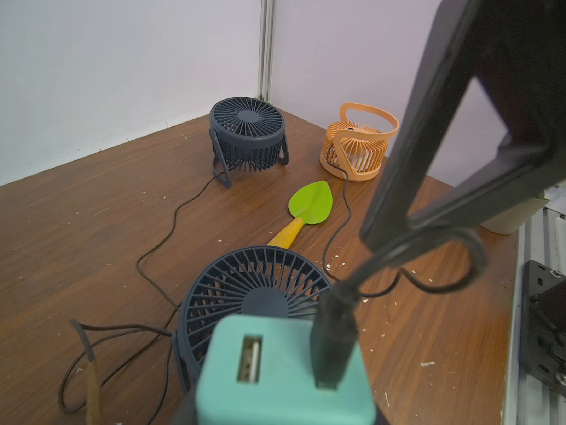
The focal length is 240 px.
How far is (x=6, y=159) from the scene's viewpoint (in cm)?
38.3

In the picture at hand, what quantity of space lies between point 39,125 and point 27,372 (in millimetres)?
378

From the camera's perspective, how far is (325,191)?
1.431ft

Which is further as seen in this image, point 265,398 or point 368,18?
point 368,18

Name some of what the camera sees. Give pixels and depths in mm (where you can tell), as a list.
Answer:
- black USB plug (333, 350)
- green trowel (309, 202): 415 mm
- teal USB adapter (286, 376): 69 mm

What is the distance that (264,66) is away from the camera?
72.4 centimetres

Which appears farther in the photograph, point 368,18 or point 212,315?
point 368,18

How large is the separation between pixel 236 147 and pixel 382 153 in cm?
28.0

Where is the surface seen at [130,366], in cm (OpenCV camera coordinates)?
(-15.3, 14.5, 22.5)

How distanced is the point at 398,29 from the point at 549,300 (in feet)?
1.667

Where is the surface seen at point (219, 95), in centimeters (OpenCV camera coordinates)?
(-17.7, -29.6, 67.0)

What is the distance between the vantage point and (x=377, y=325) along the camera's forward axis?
284 millimetres

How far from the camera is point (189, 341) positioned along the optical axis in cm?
15.7

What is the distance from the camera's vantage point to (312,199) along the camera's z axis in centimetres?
41.9

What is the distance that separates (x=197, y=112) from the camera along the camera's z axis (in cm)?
63.4

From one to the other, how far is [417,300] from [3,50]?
2.191 ft

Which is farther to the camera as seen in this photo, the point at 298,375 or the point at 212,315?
the point at 212,315

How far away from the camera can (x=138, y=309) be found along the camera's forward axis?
0.262 metres
